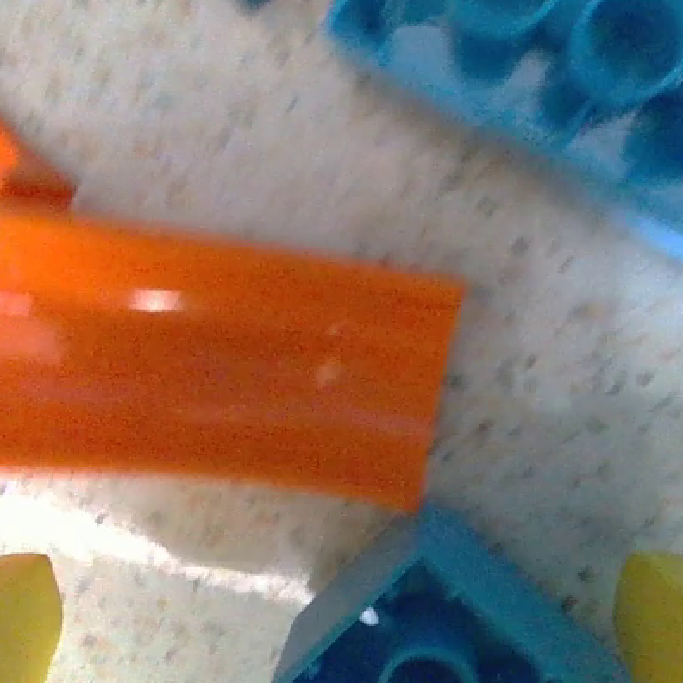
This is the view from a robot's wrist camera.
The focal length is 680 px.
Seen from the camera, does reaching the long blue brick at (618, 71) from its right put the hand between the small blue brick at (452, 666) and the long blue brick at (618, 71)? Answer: no
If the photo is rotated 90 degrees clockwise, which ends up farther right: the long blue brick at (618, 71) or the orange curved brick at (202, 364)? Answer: the long blue brick
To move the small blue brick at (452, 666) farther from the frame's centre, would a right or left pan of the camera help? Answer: left
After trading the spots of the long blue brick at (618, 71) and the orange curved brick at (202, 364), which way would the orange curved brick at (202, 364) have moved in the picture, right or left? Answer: right
